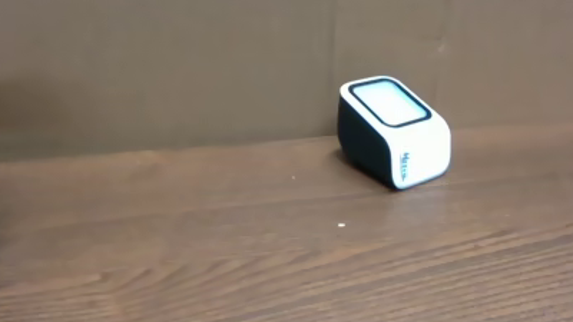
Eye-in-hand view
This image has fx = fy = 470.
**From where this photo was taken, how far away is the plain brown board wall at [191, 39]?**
I'd say 57.7 cm.

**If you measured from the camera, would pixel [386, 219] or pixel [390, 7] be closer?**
pixel [386, 219]

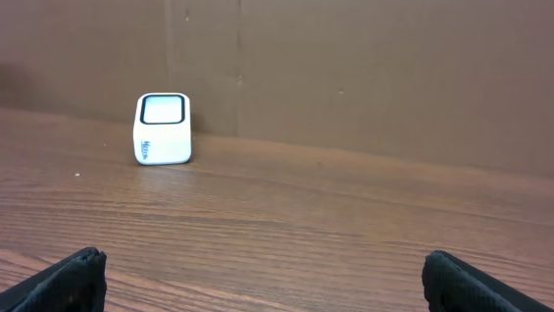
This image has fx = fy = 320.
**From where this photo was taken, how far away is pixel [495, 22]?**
I'd say 50.0 cm.

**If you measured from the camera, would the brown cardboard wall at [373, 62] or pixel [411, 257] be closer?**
pixel [411, 257]

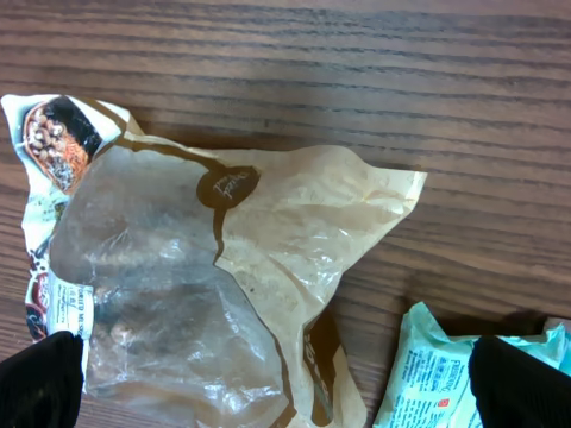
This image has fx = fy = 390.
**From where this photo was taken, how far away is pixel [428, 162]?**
I'd say 18.3 cm.

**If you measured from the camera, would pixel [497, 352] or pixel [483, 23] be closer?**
pixel [497, 352]

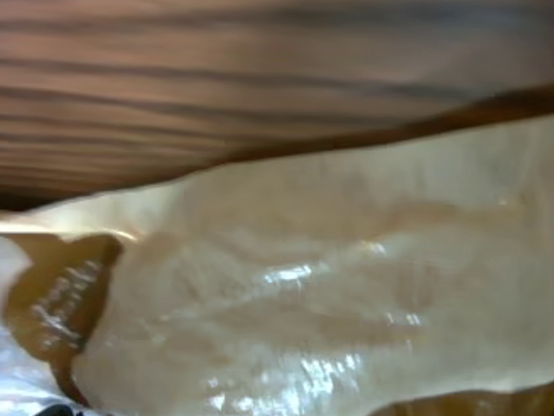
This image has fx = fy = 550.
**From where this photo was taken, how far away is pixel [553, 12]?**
I'd say 6.6 cm.

